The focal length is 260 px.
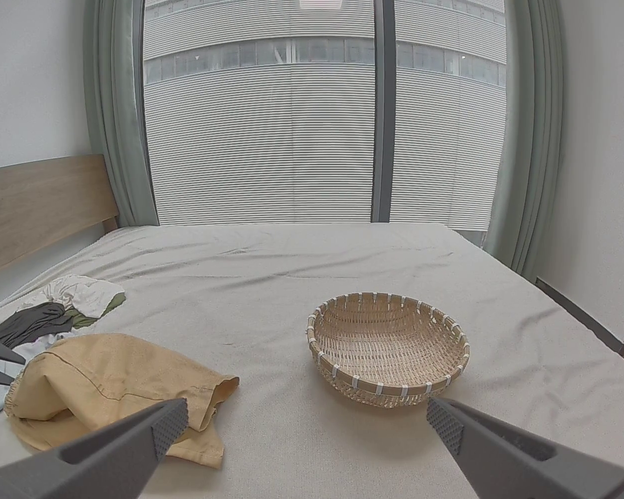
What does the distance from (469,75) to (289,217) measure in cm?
131.4

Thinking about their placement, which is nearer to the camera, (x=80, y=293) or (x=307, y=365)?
(x=307, y=365)

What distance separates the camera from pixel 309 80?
4.240 feet

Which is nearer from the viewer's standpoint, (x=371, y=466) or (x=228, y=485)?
(x=228, y=485)

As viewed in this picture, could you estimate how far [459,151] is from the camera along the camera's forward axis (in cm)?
129.1

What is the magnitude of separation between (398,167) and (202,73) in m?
1.21

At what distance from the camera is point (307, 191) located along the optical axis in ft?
4.87

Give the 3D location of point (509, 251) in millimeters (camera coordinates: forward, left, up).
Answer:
(1325, -1179, 7)

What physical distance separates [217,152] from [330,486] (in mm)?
1545

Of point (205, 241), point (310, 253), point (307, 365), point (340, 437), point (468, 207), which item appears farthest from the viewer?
point (468, 207)

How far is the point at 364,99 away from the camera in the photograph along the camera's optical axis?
1.33m

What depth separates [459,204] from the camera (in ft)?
4.55

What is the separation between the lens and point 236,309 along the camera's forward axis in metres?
0.61

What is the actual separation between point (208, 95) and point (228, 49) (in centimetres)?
28.2

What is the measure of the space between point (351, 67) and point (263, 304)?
1.35m

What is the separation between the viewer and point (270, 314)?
589mm

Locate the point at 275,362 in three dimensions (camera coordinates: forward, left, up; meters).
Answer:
(0.441, 0.066, -0.203)

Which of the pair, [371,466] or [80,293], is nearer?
[371,466]

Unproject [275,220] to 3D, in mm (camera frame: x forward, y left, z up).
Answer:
(1531, 214, 172)

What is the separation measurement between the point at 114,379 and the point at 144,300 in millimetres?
340

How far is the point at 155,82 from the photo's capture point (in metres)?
1.26

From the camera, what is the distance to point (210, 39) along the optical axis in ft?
3.92

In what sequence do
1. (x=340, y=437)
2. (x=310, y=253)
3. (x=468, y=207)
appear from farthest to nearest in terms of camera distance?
(x=468, y=207)
(x=310, y=253)
(x=340, y=437)
